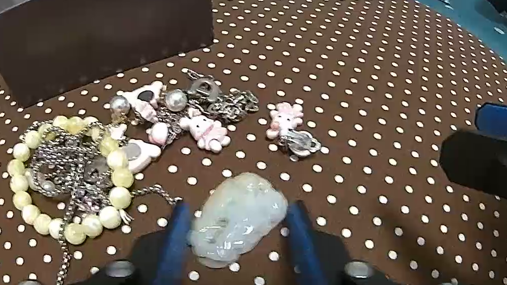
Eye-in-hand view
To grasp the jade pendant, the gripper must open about 2.8 cm.
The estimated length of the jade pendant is 4.3 cm.
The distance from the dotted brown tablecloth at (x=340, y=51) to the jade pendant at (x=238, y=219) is 14.1 cm.
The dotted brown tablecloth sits 20.2 cm from the camera.
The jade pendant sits 12.1 cm from the camera.
